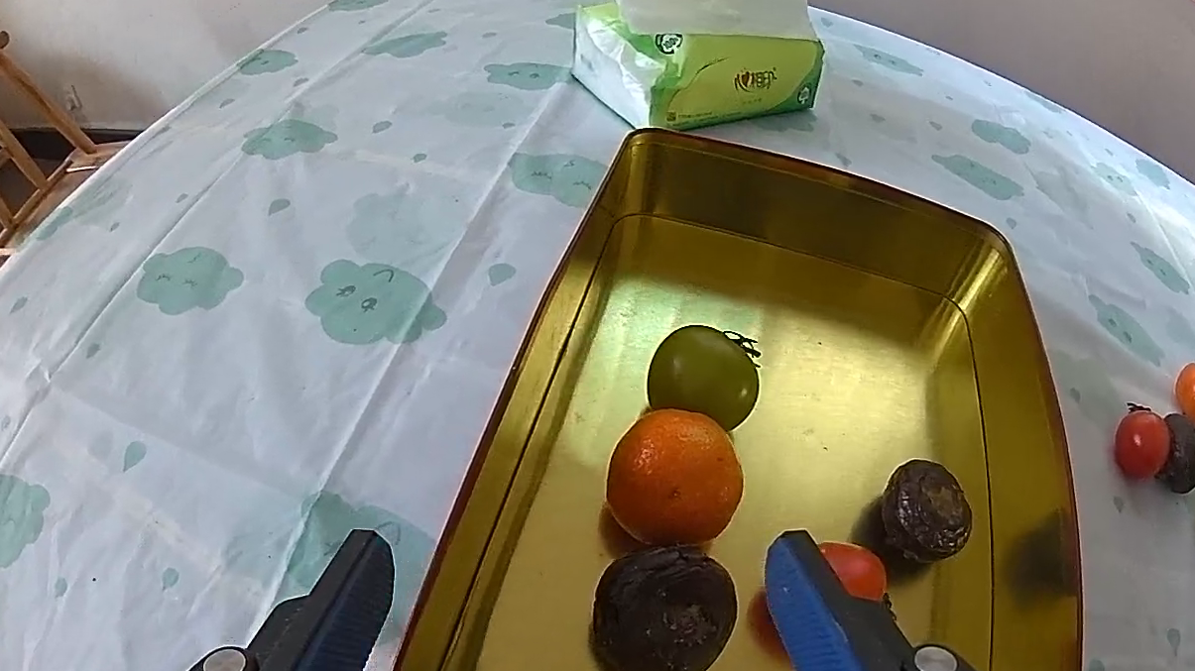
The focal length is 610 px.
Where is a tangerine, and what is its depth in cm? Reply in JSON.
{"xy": [673, 481], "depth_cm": 16.5}
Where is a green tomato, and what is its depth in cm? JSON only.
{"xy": [701, 369], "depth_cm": 18.9}
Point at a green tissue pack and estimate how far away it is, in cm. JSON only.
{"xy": [668, 77], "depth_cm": 29.8}
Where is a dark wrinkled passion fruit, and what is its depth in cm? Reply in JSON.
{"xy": [662, 606], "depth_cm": 14.8}
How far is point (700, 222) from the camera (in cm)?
27.0
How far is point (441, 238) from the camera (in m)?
0.268
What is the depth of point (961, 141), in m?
0.362
